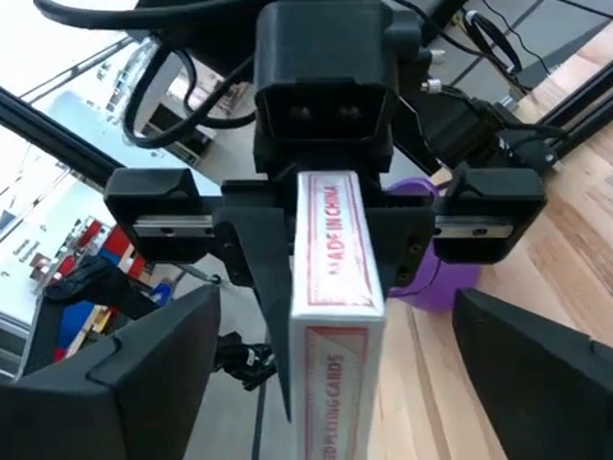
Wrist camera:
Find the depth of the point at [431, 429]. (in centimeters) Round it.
49
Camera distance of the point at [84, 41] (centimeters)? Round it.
411
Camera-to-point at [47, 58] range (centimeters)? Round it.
373
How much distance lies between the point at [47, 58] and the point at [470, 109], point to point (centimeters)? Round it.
434
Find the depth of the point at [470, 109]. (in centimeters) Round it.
54
